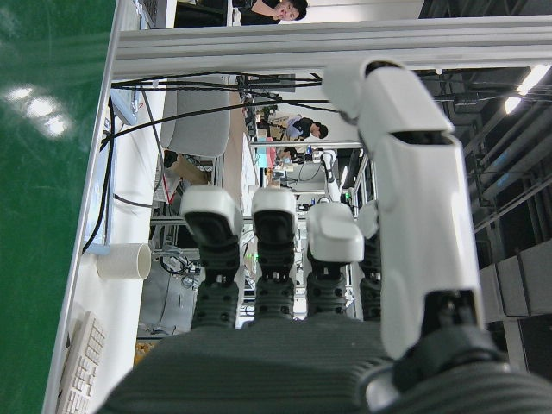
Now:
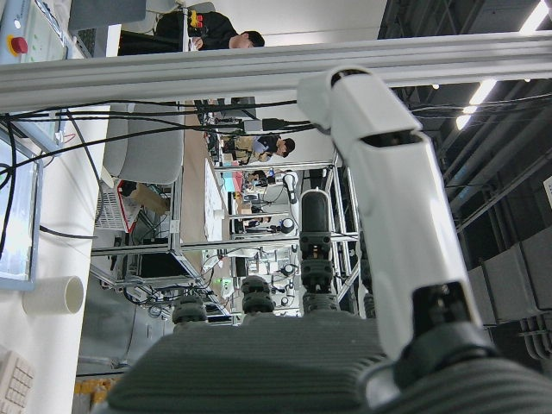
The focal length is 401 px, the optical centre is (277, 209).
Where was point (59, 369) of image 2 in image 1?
[123, 331]
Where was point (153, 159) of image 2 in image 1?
[201, 132]
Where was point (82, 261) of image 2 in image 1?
[143, 229]
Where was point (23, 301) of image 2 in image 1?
[97, 264]
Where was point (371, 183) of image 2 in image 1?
moved
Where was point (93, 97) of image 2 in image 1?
[200, 67]
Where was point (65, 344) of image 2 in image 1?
[129, 308]
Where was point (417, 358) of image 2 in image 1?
on the gripper
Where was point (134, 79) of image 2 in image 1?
[241, 51]
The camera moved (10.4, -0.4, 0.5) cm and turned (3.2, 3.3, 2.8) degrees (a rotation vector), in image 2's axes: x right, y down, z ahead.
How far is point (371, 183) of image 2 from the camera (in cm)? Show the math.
Match in image 1: it moved, so can't triangulate
Depth ≈ 11.7 cm
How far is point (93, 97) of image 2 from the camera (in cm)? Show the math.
Match in image 1: (200, 67)
Lens distortion: small
With the camera's turn undone = (200, 67) rotated by (-3.2, -3.3, -2.8) degrees = (171, 94)
Shift in x = 171 - 93 = 78 px
Pixels from centre = 171 - 277 = -106 px
Depth = (focal length * move right - pixels from centre * move ahead) / shift = (401 * 10.4 - (-106) * 0.5) / 78 = (4170.4 - (-53)) / 78 = 4223.4 / 78 = 54.1 cm
